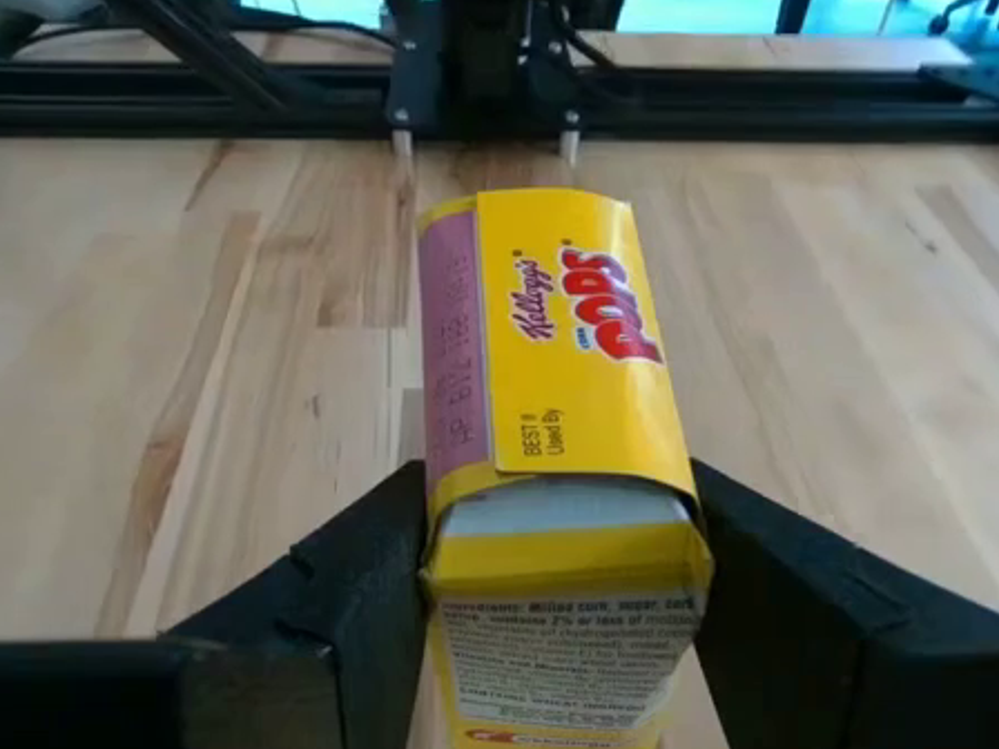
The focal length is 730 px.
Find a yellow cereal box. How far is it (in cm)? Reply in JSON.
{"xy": [569, 556], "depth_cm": 8.7}
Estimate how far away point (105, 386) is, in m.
0.32
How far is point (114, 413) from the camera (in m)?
0.31
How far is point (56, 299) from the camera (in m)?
0.36
